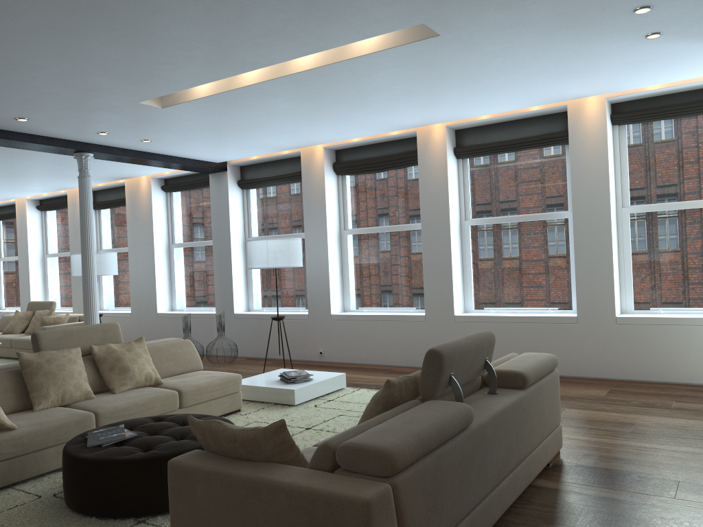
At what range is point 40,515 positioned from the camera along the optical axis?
11.4 ft

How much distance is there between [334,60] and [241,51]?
775 millimetres

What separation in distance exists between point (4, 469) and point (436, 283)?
16.6 ft

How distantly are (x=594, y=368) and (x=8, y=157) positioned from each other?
7796 millimetres

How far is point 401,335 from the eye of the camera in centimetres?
787

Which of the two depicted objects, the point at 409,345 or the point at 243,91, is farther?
the point at 409,345

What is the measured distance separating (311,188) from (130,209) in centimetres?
398

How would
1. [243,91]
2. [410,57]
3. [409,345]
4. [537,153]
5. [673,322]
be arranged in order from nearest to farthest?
1. [410,57]
2. [243,91]
3. [673,322]
4. [537,153]
5. [409,345]

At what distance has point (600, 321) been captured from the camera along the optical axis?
656 cm

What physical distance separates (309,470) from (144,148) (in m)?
6.56

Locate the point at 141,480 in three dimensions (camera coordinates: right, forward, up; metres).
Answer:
(-1.16, 3.36, -1.20)

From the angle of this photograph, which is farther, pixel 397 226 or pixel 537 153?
pixel 397 226

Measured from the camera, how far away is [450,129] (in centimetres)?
757

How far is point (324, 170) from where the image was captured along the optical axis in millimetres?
8463

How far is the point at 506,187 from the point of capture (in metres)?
7.45

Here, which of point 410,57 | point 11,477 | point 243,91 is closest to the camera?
point 11,477

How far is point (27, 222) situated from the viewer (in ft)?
41.2

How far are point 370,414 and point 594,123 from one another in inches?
193

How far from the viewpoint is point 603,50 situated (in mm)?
4906

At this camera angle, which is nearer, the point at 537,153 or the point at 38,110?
the point at 38,110

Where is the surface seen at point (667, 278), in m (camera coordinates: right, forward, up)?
(3.37, 6.49, -0.16)

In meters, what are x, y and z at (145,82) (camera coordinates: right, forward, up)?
(-1.75, 5.19, 1.54)

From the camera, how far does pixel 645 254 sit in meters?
6.60
